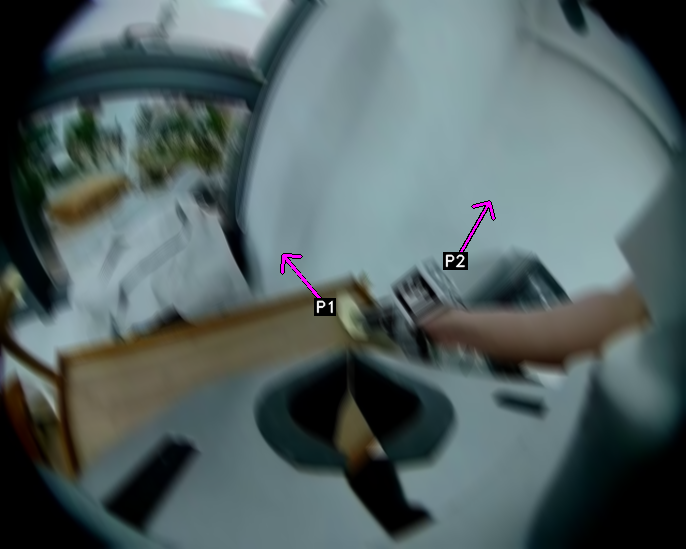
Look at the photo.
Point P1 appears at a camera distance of 17.7 inches.
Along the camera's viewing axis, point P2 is 29.7 inches out.
